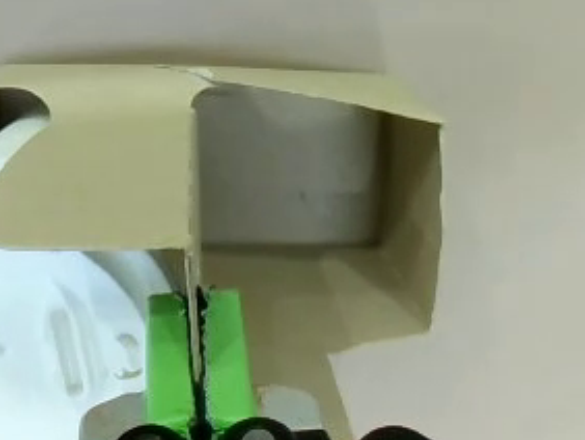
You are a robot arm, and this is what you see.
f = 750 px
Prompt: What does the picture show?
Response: A close-up of a robot gripper holding the edge of an empty tan cardboard container on a plain pale surface.

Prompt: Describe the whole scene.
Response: A gripper with two bright pads is pinching the thin edge of an open tan cardboard box or holder on a pale surface. The box has an empty compartment on the right and a panel with a rounded cutout on the left. A white piece with slots is visible at the lower left.

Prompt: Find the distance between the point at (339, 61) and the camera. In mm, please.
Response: The point at (339, 61) sits about 335 mm away.

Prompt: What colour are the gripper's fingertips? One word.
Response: Green

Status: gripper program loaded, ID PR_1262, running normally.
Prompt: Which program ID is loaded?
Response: PR_1262

